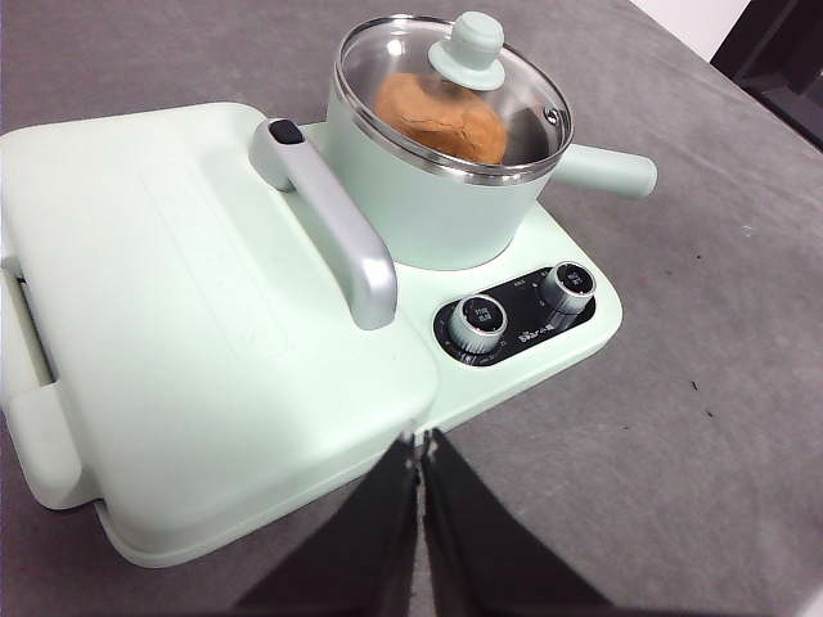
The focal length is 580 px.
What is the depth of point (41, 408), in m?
0.255
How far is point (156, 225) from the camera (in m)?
0.317
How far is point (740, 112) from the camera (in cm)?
80.1
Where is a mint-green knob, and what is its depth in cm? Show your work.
Pixel: (464, 58)
Edges: (428, 51), (498, 51)
Span in the image = 498 - 428 = 70 px
Physical span: about 4.3 cm
Distance = focal length * physical span / span in the image = 580 * 4.3 / 70 = 35.6 cm
